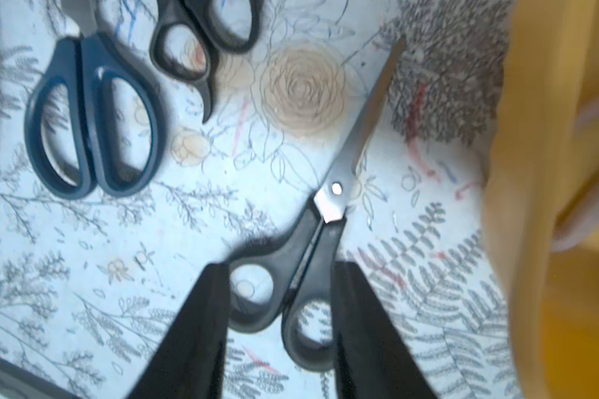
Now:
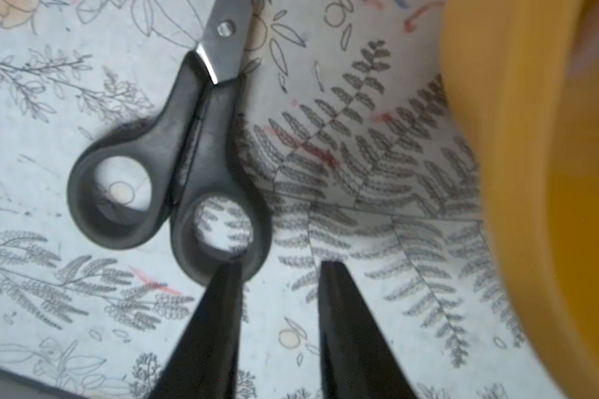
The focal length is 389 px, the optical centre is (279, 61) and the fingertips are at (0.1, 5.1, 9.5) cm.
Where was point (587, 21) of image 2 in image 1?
[577, 212]
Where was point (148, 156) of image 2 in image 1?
[275, 268]
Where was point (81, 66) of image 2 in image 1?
[230, 197]
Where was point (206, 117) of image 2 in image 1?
[318, 244]
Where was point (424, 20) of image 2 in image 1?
[469, 193]
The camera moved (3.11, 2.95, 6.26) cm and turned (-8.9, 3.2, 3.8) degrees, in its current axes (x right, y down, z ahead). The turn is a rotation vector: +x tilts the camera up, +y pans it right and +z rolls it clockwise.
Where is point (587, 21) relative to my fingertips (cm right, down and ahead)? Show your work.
Match in image 1: (577, 212)
Lens distortion: small, but non-square pixels can throw off triangulation
Estimated depth ~ 8.8 cm
Right of the camera = (x - centre x) * depth / focal length = (587 - 279) * 8.8 / 389 = 7.0 cm
Down from the camera = (y - centre y) * depth / focal length = (21 - 61) * 8.8 / 389 = -0.9 cm
Offset = (right, down, depth) - fingertips = (7.0, -0.9, 8.8) - (0.1, 5.1, 9.5) = (6.9, -6.0, -0.7) cm
Between the fingers? no
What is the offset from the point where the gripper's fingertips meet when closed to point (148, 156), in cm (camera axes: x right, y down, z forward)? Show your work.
Match in image 1: (275, 268)
Lens distortion: small
With the camera's turn undone = (275, 268) rotated by (8.9, -3.2, -3.8) degrees = (265, 197)
Parallax in x = 265 - 148 = 117 px
Pixels from centre = 265 - 279 = -14 px
Depth = (focal length * move right - pixels from centre * move ahead) / parallax = (389 * 3.11 - (-14) * 6.26) / 117 = (1209.79 - (-87.64)) / 117 = 1297.43 / 117 = 11.1 cm
Right of the camera ~ -3.7 cm
Down from the camera ~ 2.5 cm
Offset = (right, down, depth) - fingertips = (-3.7, 2.5, 11.1) - (0.1, 5.1, 9.5) = (-3.8, -2.6, 1.6) cm
Between the fingers? no
